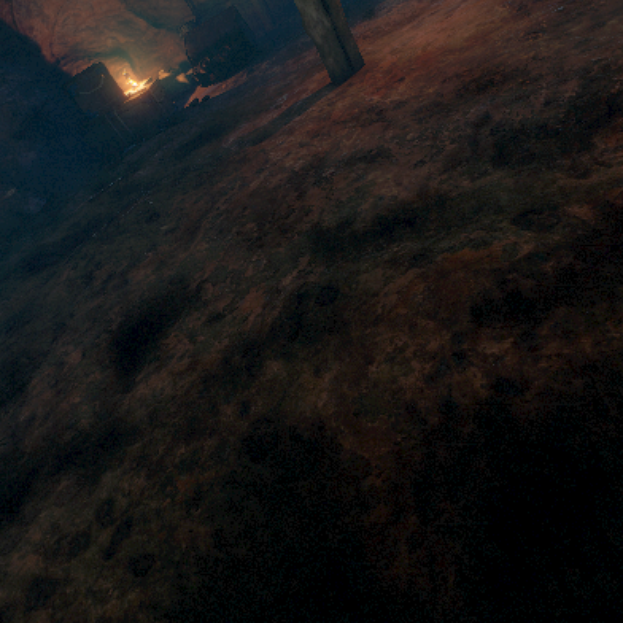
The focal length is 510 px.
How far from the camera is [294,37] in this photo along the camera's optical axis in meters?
10.9

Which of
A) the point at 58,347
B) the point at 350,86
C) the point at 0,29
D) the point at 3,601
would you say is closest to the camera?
the point at 3,601

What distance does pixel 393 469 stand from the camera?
8.17 ft

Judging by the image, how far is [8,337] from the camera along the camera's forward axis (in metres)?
6.14

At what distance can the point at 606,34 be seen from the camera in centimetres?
434

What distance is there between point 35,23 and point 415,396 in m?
14.9

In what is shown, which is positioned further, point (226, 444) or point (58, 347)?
point (58, 347)

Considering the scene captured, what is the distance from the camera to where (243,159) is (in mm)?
6562

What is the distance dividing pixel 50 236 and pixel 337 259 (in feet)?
21.6

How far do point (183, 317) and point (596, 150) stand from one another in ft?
11.5

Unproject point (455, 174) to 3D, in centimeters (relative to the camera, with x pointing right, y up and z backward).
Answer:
(117, 113, -405)

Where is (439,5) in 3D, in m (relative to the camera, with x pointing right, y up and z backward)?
(2.05, 4.92, -7.64)

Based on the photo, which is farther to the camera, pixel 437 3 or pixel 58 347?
pixel 437 3

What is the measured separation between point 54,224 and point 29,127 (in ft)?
16.0

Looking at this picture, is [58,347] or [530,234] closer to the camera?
[530,234]

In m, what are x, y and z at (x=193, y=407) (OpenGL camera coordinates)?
(-0.81, -0.64, -3.58)

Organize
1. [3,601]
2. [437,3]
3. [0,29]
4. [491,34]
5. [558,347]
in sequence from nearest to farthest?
[558,347] → [3,601] → [491,34] → [437,3] → [0,29]

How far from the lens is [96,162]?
11.7m

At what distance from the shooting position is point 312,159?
5689mm

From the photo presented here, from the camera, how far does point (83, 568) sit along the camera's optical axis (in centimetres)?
301

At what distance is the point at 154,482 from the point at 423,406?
1.73m

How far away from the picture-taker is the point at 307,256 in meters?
4.30

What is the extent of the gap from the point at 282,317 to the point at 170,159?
603 cm
